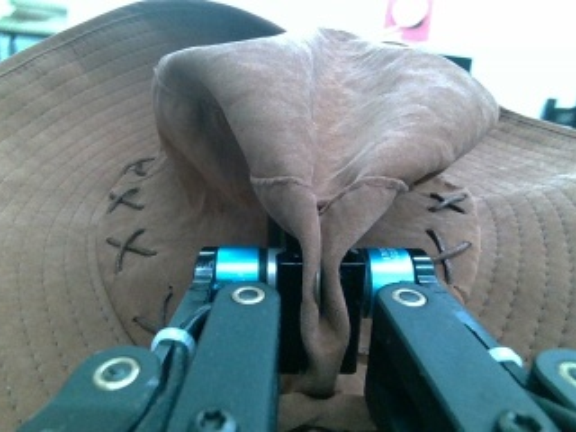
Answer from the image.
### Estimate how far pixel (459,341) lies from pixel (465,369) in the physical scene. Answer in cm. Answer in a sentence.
The distance of pixel (465,369) from pixel (459,341) is about 0.6 centimetres.

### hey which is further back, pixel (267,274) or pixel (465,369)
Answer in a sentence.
Between pixel (267,274) and pixel (465,369), the more distant from the lens is pixel (267,274).

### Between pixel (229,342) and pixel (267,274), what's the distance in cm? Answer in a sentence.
The vector from pixel (229,342) to pixel (267,274) has a length of 2.5 centimetres.

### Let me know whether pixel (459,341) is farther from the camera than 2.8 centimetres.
yes

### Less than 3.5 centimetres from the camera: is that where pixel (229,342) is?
no

